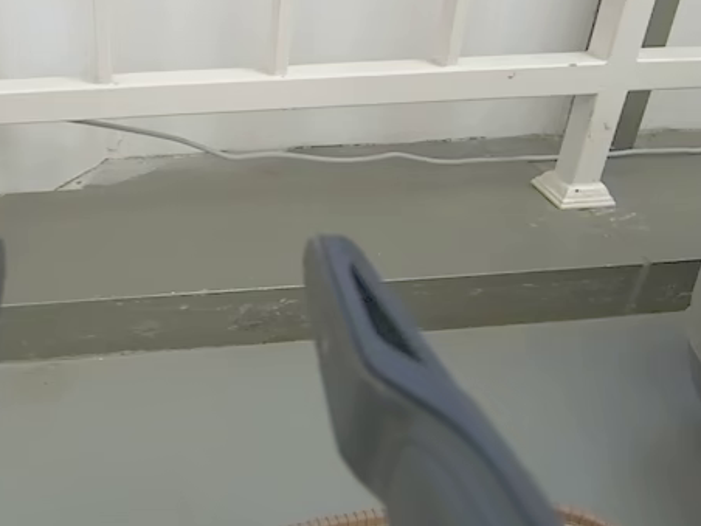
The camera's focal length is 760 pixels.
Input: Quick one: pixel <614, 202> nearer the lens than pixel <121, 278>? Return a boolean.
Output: false
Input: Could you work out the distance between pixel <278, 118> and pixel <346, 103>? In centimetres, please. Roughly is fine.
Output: ~22 cm
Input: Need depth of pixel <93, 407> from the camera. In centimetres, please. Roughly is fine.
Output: ~74 cm
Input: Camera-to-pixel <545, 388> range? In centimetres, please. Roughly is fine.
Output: ~86 cm
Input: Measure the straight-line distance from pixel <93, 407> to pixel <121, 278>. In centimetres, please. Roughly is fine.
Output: ~15 cm
